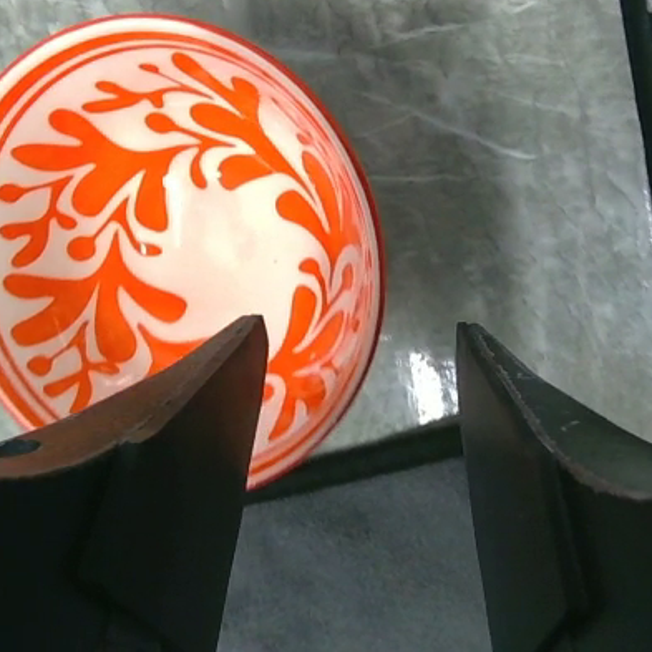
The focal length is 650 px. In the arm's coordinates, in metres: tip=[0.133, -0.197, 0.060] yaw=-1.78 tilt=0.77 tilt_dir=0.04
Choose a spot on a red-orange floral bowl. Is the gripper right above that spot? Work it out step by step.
Red-orange floral bowl: pixel (150, 186)
Where the gripper would land: (362, 333)
Offset right in the image ≈ -0.074 m
Offset up in the image ≈ 0.031 m
Image right, in the arm's axes = (cos(yaw), sin(yaw)) = (cos(-1.78), sin(-1.78)) = (-0.208, -0.978)
Image up, in the arm's axes = (-sin(yaw), cos(yaw)) = (0.978, -0.208)
Move = offset right · image right + offset up · image up = -0.074 · (-0.208, -0.978) + 0.031 · (0.978, -0.208) = (0.046, 0.066) m
Target = tip + move = (0.133, -0.197) + (0.046, 0.066) = (0.179, -0.131) m
Length of the move = √(0.046² + 0.066²) = 0.080 m
Lined up (within 0.02 m)? 0.080 ≥ 0.02, so no
